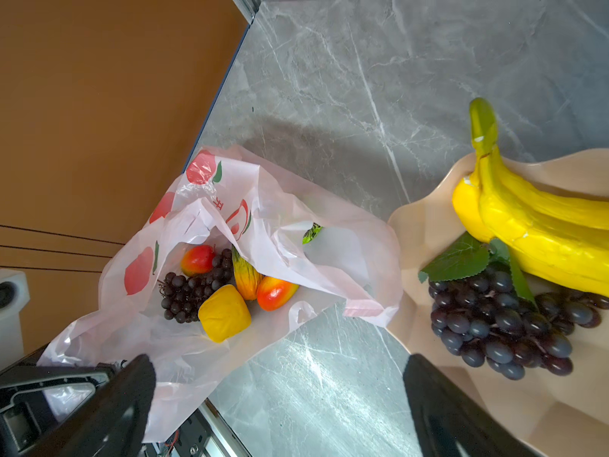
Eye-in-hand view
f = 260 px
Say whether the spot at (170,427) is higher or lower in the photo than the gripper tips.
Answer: lower
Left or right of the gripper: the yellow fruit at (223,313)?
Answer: left
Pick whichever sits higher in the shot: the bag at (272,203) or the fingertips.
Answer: the bag at (272,203)
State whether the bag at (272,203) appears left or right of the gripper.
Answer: left
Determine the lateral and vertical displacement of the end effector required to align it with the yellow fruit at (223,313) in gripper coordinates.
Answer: left: 3.6 inches and down: 7.7 inches
